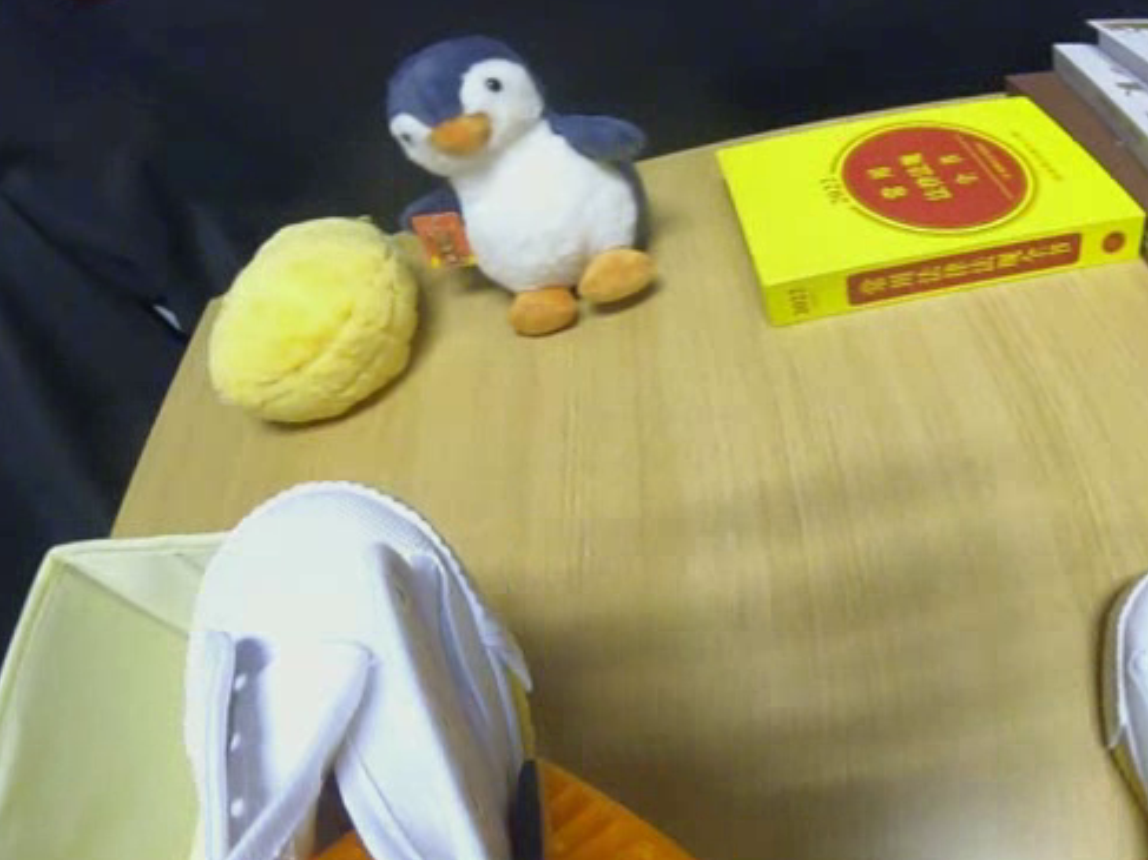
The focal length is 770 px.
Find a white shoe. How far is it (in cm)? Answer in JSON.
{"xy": [359, 675], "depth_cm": 12.4}
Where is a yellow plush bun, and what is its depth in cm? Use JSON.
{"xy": [317, 309], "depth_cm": 49.9}
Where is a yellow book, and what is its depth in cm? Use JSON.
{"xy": [904, 203], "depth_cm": 42.4}
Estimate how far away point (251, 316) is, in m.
0.51
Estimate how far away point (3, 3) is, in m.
0.59
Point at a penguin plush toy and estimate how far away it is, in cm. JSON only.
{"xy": [536, 168], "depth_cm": 46.6}
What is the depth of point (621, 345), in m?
0.50
